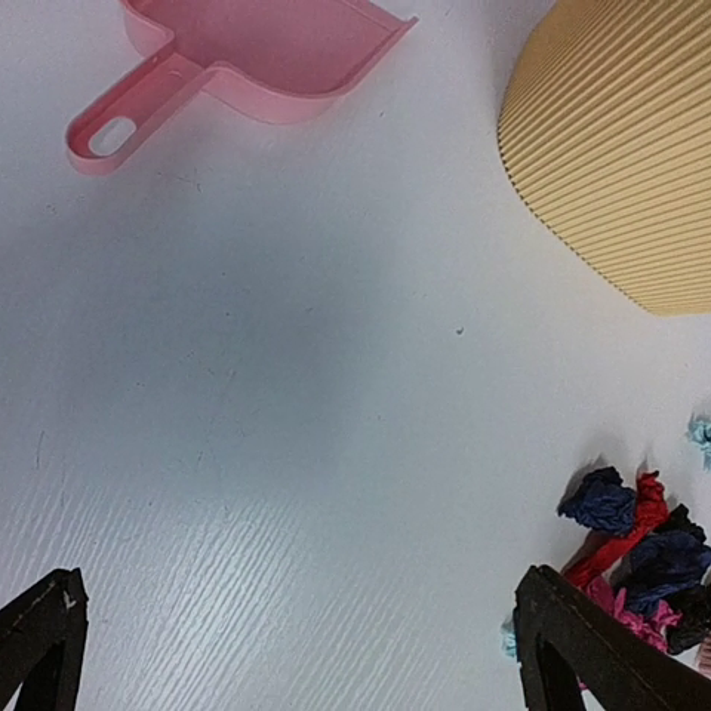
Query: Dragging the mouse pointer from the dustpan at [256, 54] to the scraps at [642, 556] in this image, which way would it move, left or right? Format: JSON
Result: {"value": "right"}
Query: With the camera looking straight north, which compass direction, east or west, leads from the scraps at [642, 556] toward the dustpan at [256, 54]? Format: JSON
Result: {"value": "west"}
